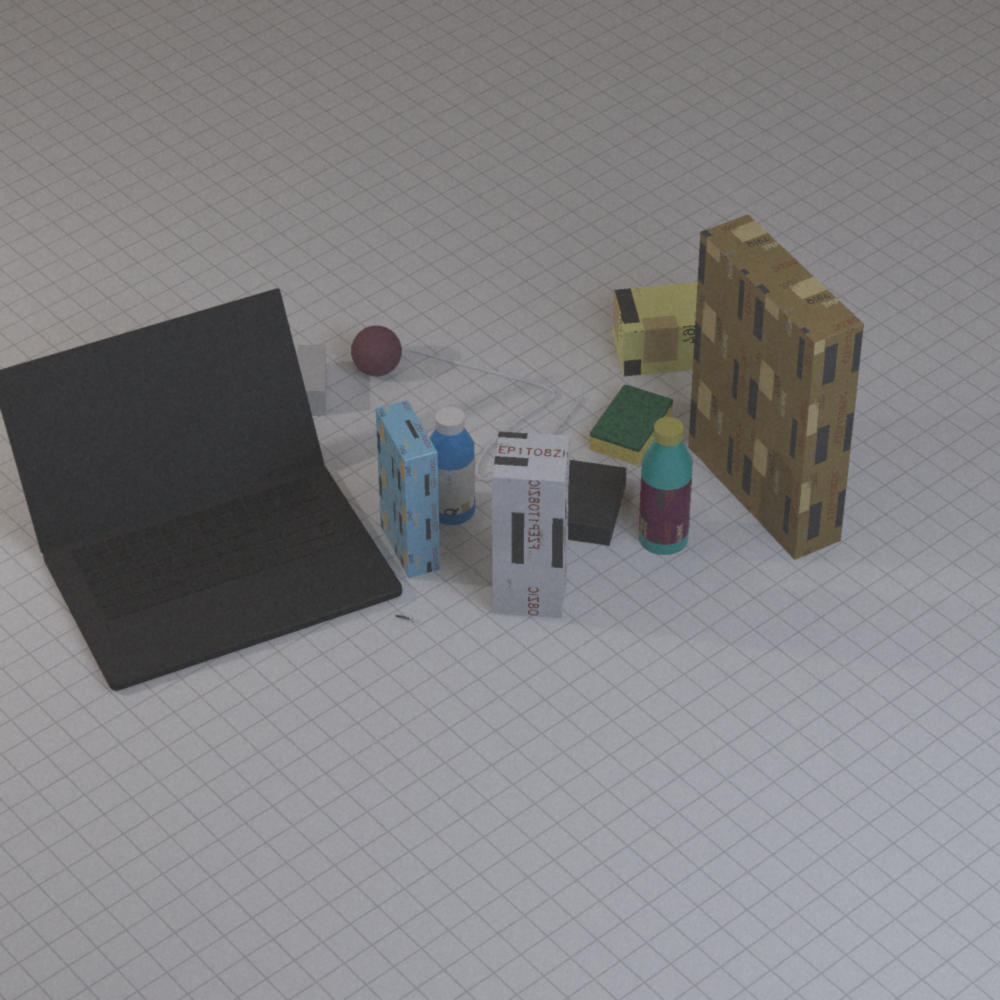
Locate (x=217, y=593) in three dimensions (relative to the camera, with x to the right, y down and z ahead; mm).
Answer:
(-289, 96, 2963)

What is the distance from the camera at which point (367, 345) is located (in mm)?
3192

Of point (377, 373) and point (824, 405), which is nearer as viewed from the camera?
point (824, 405)

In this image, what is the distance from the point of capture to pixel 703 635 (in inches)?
115.49

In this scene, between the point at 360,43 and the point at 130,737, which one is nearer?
the point at 130,737

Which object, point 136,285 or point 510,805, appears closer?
point 510,805

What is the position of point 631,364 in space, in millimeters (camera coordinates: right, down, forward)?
(146, -151, 3217)

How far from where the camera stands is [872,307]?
130.59 inches

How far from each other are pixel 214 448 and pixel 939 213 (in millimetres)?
955

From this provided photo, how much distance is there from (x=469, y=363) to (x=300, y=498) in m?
0.294

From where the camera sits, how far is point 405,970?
8.609 feet

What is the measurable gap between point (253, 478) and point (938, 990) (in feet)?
3.065

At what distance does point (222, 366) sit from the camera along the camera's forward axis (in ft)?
10.006

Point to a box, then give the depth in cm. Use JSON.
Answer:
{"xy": [655, 328], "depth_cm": 318.9}

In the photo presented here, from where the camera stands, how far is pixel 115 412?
9.890 feet

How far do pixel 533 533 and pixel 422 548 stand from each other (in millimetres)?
152

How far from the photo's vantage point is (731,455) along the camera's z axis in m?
3.056

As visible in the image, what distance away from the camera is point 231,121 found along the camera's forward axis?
141.21 inches
